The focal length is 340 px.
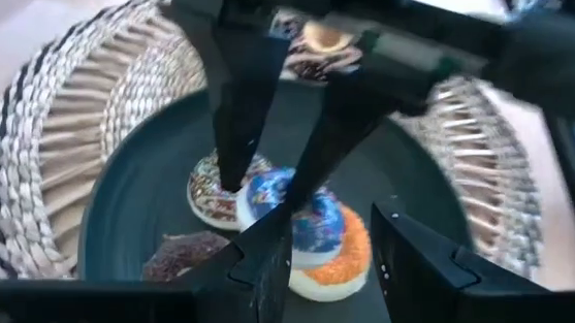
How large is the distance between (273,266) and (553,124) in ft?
1.120

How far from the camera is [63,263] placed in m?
0.165

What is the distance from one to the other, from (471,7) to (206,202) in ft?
1.391

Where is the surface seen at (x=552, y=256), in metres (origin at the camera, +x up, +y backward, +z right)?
(-0.063, -0.216, 0.176)

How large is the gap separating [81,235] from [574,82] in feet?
0.577

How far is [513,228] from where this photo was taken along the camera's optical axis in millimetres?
219

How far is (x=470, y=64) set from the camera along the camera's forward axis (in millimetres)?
93

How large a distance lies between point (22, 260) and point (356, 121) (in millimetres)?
172

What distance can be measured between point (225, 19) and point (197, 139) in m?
0.103

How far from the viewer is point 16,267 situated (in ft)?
0.525

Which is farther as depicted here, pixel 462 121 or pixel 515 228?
pixel 462 121

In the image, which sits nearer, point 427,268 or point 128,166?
point 427,268

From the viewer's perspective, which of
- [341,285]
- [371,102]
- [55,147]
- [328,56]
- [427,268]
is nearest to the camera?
[427,268]

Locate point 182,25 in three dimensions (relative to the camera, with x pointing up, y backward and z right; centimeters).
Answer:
(4.9, -12.0, -3.8)

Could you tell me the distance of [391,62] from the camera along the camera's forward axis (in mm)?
98

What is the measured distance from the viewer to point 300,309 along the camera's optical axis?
0.532 feet

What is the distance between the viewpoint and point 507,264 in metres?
0.202

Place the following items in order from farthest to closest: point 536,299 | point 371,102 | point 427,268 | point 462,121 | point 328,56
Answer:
point 462,121 → point 328,56 → point 371,102 → point 427,268 → point 536,299

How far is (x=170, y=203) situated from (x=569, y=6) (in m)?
0.624

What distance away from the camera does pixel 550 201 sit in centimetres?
24.5

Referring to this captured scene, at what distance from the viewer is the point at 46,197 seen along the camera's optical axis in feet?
0.604

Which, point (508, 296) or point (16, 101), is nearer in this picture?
point (508, 296)

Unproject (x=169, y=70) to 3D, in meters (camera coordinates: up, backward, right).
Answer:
(0.070, -0.256, -0.090)
